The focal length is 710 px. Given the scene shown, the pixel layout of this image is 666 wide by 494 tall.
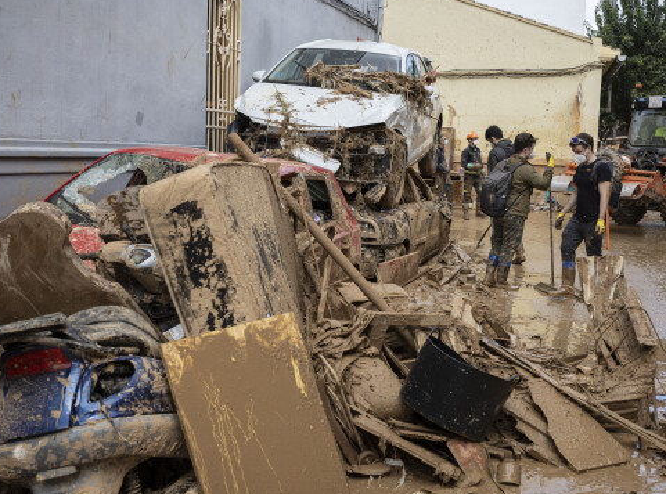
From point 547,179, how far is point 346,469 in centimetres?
539

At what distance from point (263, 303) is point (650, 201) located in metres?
12.4

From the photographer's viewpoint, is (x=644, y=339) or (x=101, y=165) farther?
(x=101, y=165)

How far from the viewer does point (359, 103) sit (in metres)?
8.34

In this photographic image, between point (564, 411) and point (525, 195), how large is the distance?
4.57 metres

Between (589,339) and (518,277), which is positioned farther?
(518,277)

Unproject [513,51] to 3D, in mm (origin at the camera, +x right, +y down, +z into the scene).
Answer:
(5890, -6388, 23072)

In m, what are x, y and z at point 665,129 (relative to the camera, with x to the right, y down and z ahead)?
(7.10, -2.51, 14.99)

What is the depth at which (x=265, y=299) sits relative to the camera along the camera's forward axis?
3.46 meters

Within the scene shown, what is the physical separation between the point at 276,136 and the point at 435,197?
291 centimetres

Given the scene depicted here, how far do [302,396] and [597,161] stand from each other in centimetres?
601

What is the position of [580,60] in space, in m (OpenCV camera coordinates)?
(7.85, -5.92, 22.28)

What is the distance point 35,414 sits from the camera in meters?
2.57

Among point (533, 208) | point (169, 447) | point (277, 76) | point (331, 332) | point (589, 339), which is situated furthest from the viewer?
point (533, 208)

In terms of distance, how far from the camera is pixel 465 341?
450 centimetres

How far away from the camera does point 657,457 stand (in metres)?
4.12

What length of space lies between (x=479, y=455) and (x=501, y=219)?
5165 mm

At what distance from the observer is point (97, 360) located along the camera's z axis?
2791mm

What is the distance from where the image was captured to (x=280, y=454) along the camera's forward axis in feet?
9.50

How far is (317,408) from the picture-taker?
307cm

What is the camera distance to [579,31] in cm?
3071

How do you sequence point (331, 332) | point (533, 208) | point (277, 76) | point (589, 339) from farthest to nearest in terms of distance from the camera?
point (533, 208)
point (277, 76)
point (589, 339)
point (331, 332)

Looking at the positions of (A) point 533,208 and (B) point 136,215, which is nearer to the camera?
(B) point 136,215
